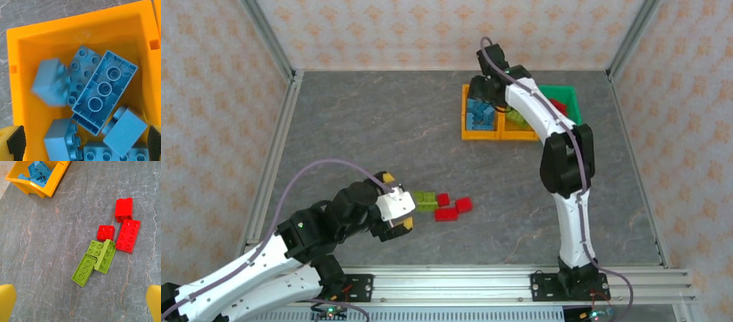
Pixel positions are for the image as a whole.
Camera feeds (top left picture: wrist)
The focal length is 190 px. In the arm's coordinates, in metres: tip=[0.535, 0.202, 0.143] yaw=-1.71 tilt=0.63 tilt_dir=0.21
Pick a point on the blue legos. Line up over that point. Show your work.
Blue legos: pixel (105, 90)
Spot straight below the gripper: (106, 115)
Error right in the image ~ 0.000 m
Error up in the image ~ 0.022 m
Image right, in the arm's axes = (cos(yaw), sin(yaw)) = (cos(-1.71), sin(-1.71)) = (-0.139, -0.990)
Image up, in the arm's axes = (-sin(yaw), cos(yaw)) = (0.990, -0.139)
Move = error right * image right + error up * image up = 0.000 * (-0.139, -0.990) + 0.022 * (0.990, -0.139) = (0.022, -0.003) m
Target = tip + move = (0.535, 0.202) + (0.022, -0.003) = (0.557, 0.199) m
Distance to move = sqrt(0.022**2 + (-0.003)**2) = 0.022 m
Already lined up (within 0.02 m)? 0.022 >= 0.02, so no
